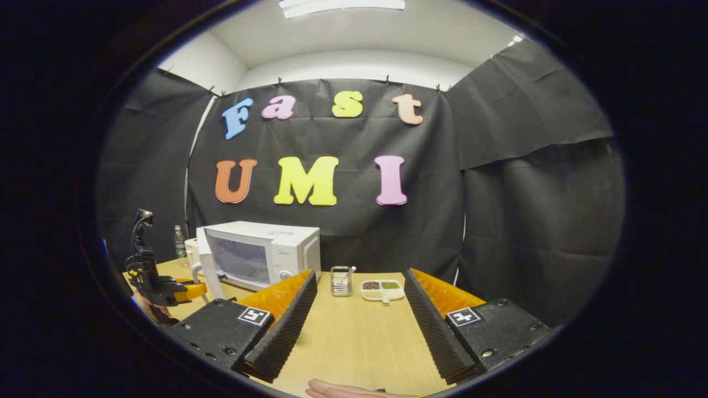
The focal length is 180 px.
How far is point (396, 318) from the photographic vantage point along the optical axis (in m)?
0.416

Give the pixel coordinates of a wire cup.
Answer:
(341, 281)

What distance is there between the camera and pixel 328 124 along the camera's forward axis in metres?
0.947

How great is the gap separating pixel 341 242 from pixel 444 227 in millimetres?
563

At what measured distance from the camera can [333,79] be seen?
967 mm

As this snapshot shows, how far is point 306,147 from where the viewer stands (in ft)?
3.093

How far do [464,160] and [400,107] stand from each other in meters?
0.536

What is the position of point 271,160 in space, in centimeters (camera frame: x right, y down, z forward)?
(-50.1, -27.6, 92.9)

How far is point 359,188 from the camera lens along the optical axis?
92.7 cm

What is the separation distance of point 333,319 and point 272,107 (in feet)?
4.294

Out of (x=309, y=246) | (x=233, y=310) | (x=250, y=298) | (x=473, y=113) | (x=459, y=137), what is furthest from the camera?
(x=459, y=137)

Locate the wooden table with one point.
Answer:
[354, 338]

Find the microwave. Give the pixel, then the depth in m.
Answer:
(277, 249), 0.470 m

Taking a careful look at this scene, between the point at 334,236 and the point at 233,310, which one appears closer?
the point at 233,310

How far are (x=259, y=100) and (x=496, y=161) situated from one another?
148.5 centimetres

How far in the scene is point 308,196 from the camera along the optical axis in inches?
36.50

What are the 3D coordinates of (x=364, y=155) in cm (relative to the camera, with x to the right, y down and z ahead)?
(4.3, -28.9, 94.1)

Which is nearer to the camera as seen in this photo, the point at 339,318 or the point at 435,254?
the point at 339,318

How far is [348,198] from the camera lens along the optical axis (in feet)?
3.033

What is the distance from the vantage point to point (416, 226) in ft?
2.982
